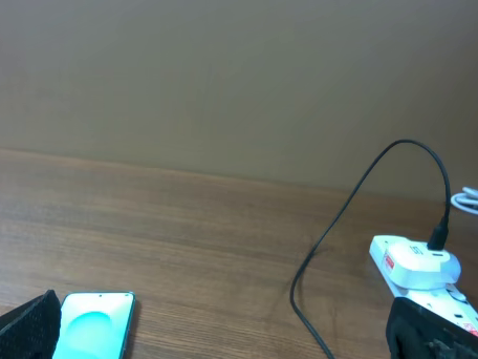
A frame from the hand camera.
- The phone seen at 98,313 is on the left or the right of the end effector?
- The side of the gripper that the phone seen at 98,313 is on is the left.
- up/down in my cam frame to face the phone seen at 98,313
- From the wrist cam's viewpoint, getting the tool on the phone seen at 98,313 means going down.
- How far would the fingers have to move in a straight line to touch the white adapter seen at 419,271?
- The gap between the jaw tips and the white adapter seen at 419,271 is about 31 cm.
